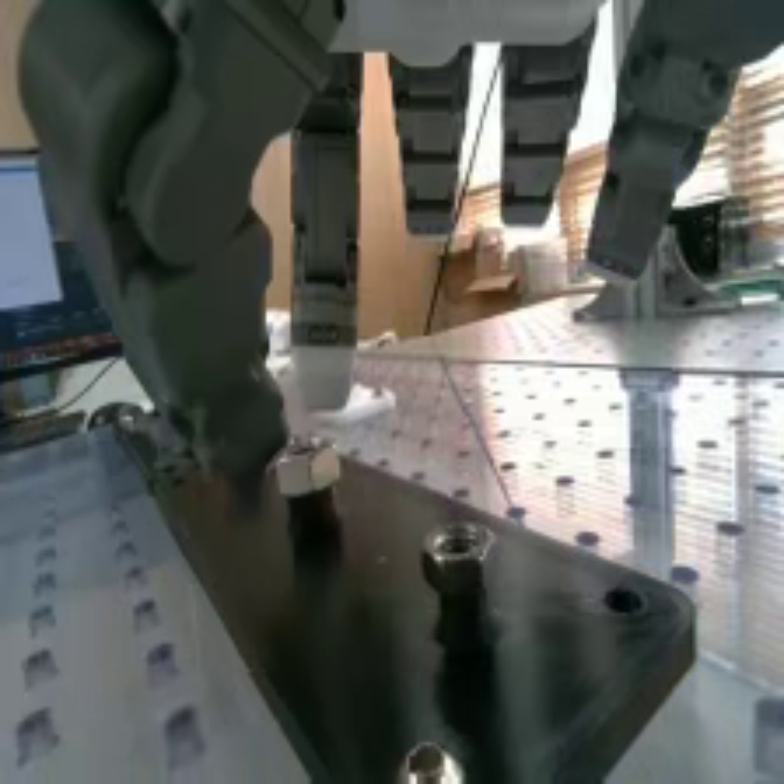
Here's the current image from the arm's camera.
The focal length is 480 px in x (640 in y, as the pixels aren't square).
Sorting objects by depth in ascending order, with depth measured from the camera, which comes last, the larger nut at pixel 456,554 or the smaller nut at pixel 306,467?
the smaller nut
In 'from the camera, the larger nut at pixel 456,554 is on the ___ of the smaller nut at pixel 306,467', which option is correct, left or right?
right
Suppose the smaller nut at pixel 306,467 stays put and the larger nut at pixel 456,554 is blown toward it. Would the larger nut at pixel 456,554 drift to the right in the photo?
no
